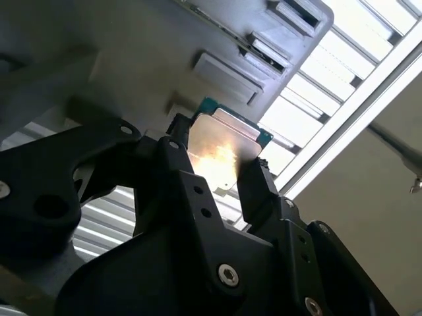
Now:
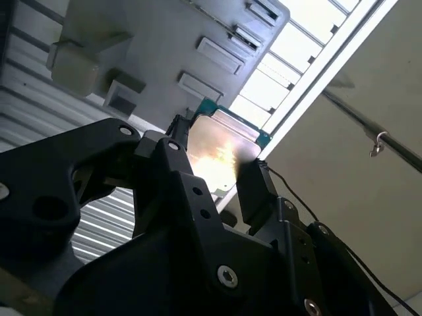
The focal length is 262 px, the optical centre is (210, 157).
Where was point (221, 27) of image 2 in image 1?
[230, 38]
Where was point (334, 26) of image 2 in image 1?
[395, 34]
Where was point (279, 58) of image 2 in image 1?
[312, 82]
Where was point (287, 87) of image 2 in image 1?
[320, 119]
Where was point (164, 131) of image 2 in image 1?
hidden
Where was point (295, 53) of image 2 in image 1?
[335, 74]
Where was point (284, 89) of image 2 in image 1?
[316, 121]
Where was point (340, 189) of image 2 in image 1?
[351, 202]
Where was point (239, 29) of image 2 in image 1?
[257, 42]
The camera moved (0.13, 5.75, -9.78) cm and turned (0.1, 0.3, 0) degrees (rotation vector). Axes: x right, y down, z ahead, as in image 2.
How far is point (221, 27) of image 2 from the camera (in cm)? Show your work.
Match in image 1: (230, 38)
Lens distortion: small
Corrected for the turn = (230, 38) rotated by (-0.1, -0.3, 0) degrees = (229, 39)
Disparity in y = 39 − 27 = 12 px
Pixels from centre = 39 − 157 = -118 px
Depth = (focal length × move down − pixels from centre × move ahead) / disparity = (262 × 5.75 − (-118) × (-9.78)) / 12 = (1506.5 − 1154.04) / 12 = 352.46 / 12 = 29.4 cm
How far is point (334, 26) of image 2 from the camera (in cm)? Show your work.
Match in image 1: (395, 34)
Lens distortion: small
Corrected for the turn = (395, 34) rotated by (-0.1, -0.3, 0) degrees = (393, 35)
Disparity in x = 393 − 334 = 59 px
Pixels from centre = 393 − 210 = 183 px
Depth = (focal length × move right − pixels from centre × move ahead) / disparity = (262 × 0.13 − 183 × (-9.78)) / 59 = (34.06 − (-1789.74)) / 59 = 1823.8 / 59 = 30.9 cm
